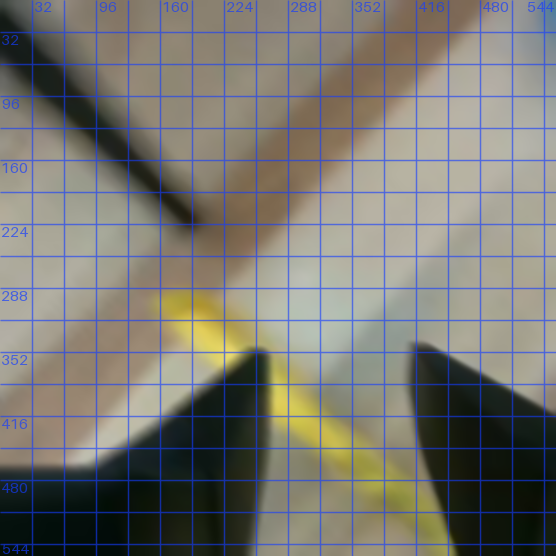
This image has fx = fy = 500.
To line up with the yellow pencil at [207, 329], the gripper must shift left.
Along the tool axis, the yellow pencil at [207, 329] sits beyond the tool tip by 6.2 cm.
